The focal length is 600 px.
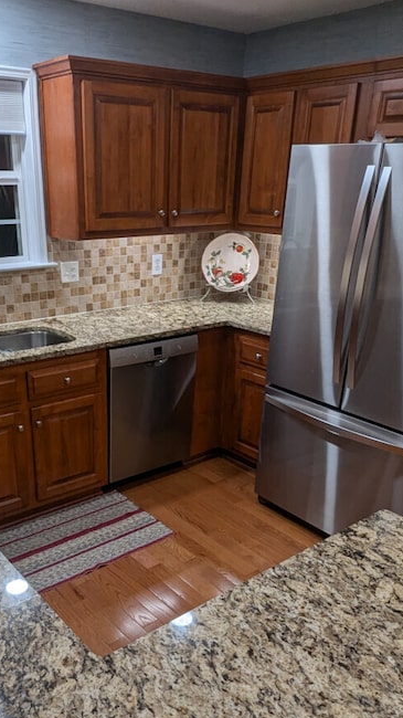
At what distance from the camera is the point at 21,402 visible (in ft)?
9.20

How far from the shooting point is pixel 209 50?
12.7ft

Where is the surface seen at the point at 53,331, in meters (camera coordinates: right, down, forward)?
(-0.79, -0.13, 3.23)

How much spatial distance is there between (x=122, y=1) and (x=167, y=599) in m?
2.90

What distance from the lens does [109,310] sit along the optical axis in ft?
12.2

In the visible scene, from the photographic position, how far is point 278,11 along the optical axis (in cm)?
350

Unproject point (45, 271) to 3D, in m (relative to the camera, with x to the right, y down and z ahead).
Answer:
(-0.88, -0.48, 3.42)

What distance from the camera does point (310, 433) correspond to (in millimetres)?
2969

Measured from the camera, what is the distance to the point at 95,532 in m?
2.92

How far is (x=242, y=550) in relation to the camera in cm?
286

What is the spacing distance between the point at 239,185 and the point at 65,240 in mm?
1123

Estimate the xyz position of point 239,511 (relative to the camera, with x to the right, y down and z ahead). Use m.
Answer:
(0.20, 0.83, 3.21)

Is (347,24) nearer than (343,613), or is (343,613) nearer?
(343,613)

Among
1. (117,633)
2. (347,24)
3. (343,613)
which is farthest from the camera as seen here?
(347,24)

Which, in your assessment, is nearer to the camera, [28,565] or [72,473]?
[28,565]

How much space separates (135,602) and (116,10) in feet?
9.81

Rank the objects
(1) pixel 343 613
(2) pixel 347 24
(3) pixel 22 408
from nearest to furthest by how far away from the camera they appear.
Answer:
(1) pixel 343 613
(3) pixel 22 408
(2) pixel 347 24

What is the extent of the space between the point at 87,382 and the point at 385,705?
7.82 ft

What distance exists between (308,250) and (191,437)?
133cm

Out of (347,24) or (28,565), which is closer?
(28,565)

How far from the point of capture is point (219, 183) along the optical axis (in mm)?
3747

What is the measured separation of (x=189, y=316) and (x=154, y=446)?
31.2 inches

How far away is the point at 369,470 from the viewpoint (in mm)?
2761
